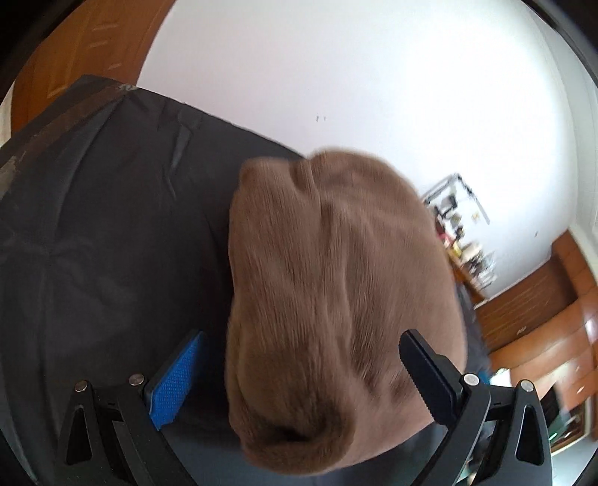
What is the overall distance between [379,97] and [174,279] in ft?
4.897

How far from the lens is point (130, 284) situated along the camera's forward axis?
13.2 cm

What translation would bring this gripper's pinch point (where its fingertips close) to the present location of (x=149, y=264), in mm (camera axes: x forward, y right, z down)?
(18, -114, -29)

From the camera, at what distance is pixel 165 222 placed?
0.174m

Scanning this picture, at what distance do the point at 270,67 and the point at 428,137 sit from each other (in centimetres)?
109.6

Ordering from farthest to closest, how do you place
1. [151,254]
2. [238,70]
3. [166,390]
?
[238,70]
[151,254]
[166,390]

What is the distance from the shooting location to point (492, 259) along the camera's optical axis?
1.824 metres

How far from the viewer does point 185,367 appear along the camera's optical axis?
8.2cm

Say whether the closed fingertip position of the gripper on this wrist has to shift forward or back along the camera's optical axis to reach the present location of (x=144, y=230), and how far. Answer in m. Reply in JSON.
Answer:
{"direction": "forward", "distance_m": 0.028}

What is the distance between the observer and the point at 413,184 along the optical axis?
1.486m

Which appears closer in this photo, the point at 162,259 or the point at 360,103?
the point at 162,259

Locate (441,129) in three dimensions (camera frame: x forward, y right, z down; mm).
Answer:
(1166, 920, -833)

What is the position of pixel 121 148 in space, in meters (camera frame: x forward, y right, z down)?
(0.175, -0.195, -0.117)

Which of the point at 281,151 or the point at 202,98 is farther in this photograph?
the point at 202,98

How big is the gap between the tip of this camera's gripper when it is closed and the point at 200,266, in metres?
0.096

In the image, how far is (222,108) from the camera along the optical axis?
1256 mm

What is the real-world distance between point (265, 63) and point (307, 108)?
16.08 inches

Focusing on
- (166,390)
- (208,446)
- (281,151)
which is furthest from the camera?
(281,151)

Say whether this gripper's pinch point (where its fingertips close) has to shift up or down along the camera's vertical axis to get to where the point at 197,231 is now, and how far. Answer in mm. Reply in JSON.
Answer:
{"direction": "up", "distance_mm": 57}

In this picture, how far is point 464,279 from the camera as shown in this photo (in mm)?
1533

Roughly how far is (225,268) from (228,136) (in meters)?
0.220

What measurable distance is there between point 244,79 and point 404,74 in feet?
3.237

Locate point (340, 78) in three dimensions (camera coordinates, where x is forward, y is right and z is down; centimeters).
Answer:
(107.8, 23.1, -106.1)

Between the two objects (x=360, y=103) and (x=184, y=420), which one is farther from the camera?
(x=360, y=103)

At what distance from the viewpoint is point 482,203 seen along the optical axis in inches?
56.88

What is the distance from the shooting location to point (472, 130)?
1.093m

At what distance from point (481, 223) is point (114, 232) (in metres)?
2.242
